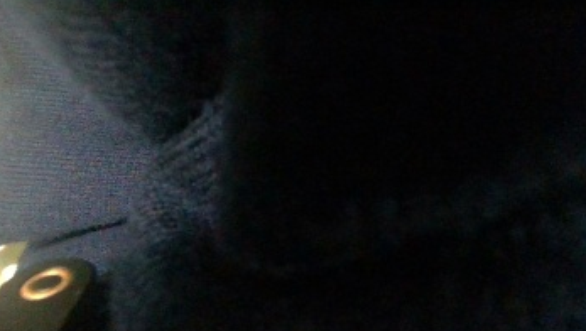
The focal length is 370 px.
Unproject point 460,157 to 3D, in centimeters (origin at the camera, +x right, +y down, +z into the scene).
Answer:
(2.4, -0.1, 5.3)

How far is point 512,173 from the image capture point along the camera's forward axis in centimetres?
5.3

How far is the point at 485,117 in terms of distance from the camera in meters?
0.05

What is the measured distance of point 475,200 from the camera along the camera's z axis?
2.12 inches

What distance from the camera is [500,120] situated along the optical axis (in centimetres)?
5.2

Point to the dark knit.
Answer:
(68, 159)

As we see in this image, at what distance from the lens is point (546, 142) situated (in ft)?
0.17

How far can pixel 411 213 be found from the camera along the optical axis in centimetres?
5.4

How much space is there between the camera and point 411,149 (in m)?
0.05

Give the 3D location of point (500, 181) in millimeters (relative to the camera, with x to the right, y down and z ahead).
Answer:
(31, 2, 53)

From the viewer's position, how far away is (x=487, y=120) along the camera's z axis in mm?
52
